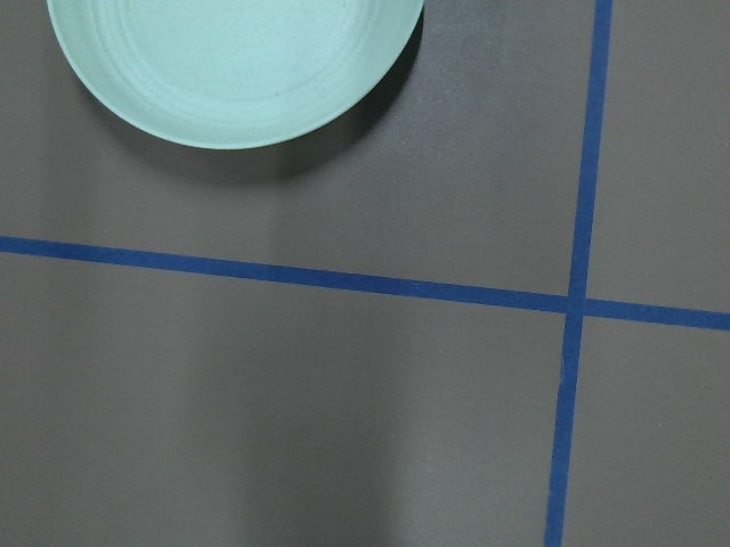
[request] Give the 3D distance separating the spot at pixel [116, 49] and the spot at pixel [118, 237]. Use cm. A rough figure will do.
[reply] About 12 cm
[request] From this vantage point, how far off is the spot at pixel [90, 454], in cm? A rough figure will do.
[reply] About 33 cm
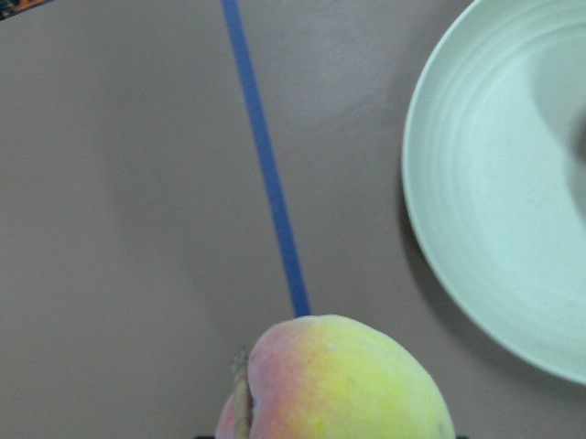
[request] Give the 3D distance separating the spot at pixel [157, 270] and the spot at pixel [470, 305]. Use cm. A rough figure will do.
[reply] About 19 cm
[request] From this vantage point, how far off is the spot at pixel [157, 270], in cm? A rough figure will do.
[reply] About 28 cm
